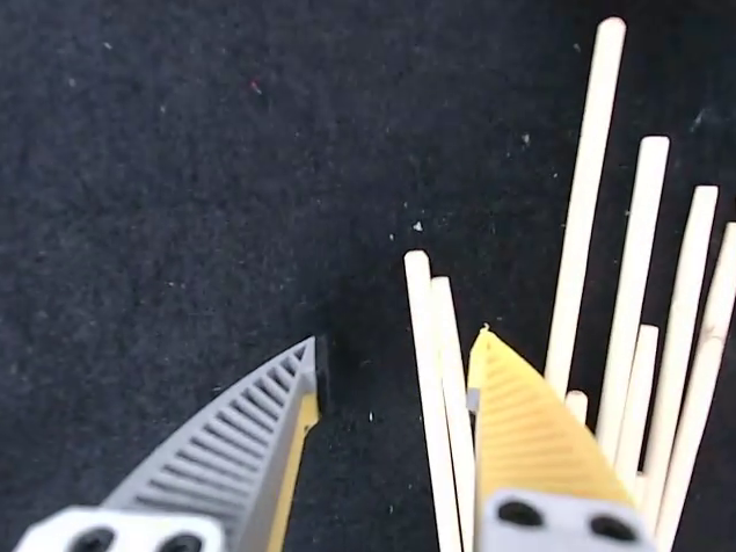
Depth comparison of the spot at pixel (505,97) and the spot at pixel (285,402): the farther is the spot at pixel (505,97).
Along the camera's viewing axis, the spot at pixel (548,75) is 4.9 inches out.
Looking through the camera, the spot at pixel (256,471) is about 3.3 inches away.
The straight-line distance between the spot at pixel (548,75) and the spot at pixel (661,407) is 3.5 inches.
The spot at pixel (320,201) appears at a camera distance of 4.9 inches.
